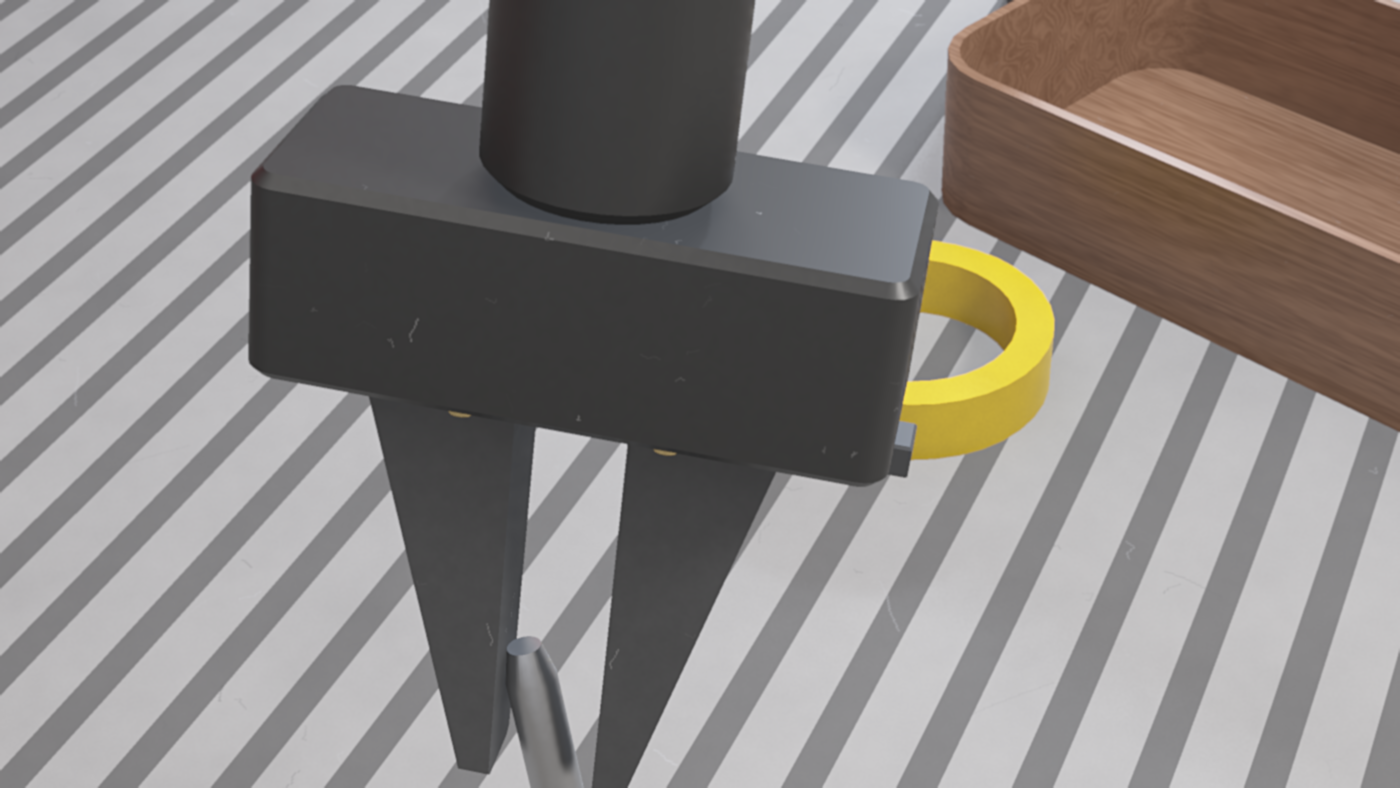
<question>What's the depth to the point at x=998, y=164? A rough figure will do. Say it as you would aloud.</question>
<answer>eighty-eight centimetres</answer>
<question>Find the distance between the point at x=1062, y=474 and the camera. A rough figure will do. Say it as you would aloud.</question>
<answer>seventy-eight centimetres</answer>
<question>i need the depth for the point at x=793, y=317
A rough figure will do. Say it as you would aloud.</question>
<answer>thirty-five centimetres</answer>
